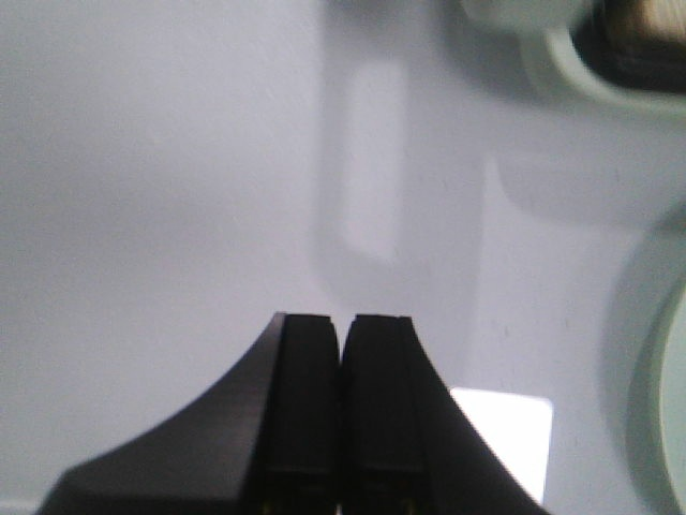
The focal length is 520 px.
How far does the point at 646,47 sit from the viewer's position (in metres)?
0.21

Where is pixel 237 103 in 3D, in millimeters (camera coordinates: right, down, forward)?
(-51, -62, 251)

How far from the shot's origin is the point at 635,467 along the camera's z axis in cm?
25.8

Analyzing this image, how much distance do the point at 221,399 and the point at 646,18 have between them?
0.20 m

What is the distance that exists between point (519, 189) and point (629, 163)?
59 millimetres

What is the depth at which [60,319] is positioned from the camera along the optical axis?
0.24 m

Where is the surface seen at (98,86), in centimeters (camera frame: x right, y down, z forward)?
(-11.4, -6.8, 24.5)

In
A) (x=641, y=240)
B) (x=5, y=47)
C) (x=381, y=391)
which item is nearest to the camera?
(x=381, y=391)

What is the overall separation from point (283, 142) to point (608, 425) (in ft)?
0.69

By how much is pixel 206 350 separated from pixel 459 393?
0.12 meters

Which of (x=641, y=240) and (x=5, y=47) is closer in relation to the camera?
(x=5, y=47)

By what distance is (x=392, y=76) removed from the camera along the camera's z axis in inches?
10.18

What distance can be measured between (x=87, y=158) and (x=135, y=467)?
0.21 m

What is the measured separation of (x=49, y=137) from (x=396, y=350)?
0.699ft

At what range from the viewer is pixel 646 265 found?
264mm

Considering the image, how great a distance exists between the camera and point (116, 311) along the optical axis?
0.790ft

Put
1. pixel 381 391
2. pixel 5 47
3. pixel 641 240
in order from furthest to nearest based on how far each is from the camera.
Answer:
pixel 641 240 > pixel 5 47 > pixel 381 391

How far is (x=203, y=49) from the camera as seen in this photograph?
0.822 ft

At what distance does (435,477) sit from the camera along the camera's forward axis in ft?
0.22

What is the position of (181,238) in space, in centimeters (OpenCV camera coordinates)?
(-7.6, 0.2, 24.5)

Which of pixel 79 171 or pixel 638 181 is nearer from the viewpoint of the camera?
pixel 79 171

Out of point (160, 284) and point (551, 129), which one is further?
point (551, 129)

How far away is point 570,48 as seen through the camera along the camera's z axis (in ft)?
0.68
